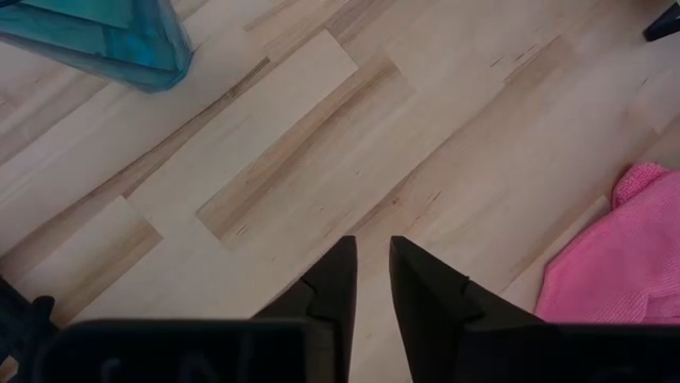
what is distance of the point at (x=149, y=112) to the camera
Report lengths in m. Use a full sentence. The estimated depth of the point at (x=149, y=112) from the camera is 0.259 metres.
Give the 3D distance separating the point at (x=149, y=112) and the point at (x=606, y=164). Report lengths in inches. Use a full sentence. Between the point at (x=149, y=112) and the point at (x=606, y=164), the distance is 15.8 inches.
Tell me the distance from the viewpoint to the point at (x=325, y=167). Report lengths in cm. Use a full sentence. From where the picture was taken, the point at (x=325, y=167) is about 28.1 centimetres away.
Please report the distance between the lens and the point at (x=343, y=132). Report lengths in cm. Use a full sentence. Relative to the camera, the point at (x=343, y=132) sits at a depth of 28.2 centimetres.
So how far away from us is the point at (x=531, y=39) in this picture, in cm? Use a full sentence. The point at (x=531, y=39) sits 30.3 centimetres from the camera.
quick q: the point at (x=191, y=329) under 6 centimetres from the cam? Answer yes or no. Yes
